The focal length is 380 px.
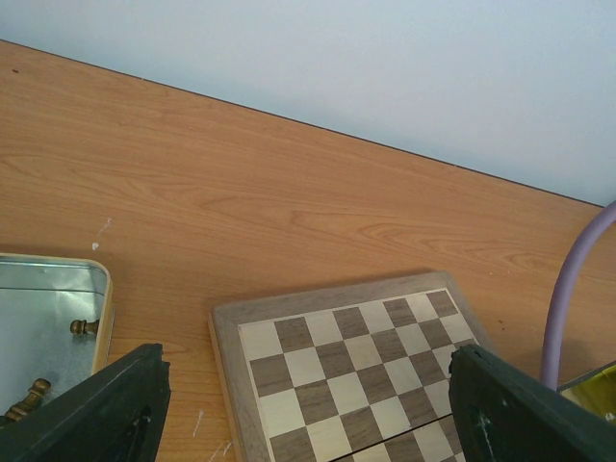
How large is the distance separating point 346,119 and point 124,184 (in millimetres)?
360

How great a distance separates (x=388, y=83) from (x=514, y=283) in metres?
0.342

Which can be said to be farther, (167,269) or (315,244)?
(315,244)

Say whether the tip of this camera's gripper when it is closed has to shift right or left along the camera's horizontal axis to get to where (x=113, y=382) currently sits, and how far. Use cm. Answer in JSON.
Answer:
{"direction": "left", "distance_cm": 3.8}

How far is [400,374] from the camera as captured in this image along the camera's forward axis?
0.348 metres

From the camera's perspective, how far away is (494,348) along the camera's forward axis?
40.9 cm

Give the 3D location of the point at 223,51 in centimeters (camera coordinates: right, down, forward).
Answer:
(-11.2, -25.0, 51.8)

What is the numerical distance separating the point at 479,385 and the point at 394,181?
516 mm

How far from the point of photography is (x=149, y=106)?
492 millimetres

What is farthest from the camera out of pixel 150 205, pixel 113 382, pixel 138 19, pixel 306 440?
pixel 138 19

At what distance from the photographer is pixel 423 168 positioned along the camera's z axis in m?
0.621

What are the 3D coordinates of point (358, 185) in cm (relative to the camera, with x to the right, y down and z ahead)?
(7.6, -6.7, 53.7)

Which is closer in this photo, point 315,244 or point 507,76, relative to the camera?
point 315,244

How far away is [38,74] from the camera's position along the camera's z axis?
46.2 cm

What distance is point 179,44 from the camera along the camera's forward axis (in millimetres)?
507

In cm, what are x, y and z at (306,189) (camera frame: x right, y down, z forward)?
(0.2, -5.6, 49.6)

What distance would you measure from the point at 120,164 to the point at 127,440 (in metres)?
0.398

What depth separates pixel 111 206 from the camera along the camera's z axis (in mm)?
383

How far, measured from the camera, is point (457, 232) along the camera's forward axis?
1.798 ft

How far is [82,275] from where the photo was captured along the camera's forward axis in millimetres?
297

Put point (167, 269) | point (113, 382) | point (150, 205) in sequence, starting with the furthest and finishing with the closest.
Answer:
point (150, 205)
point (167, 269)
point (113, 382)

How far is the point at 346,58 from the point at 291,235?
0.276 meters

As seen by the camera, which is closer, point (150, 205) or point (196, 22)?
point (150, 205)

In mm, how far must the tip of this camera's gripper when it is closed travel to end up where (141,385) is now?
39

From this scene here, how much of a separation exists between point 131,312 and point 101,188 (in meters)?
0.147

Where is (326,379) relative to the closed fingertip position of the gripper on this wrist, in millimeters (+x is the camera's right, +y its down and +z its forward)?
(17, 91, 226)

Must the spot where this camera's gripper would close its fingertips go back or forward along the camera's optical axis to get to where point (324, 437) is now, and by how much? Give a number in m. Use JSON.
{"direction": "forward", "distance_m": 0.196}
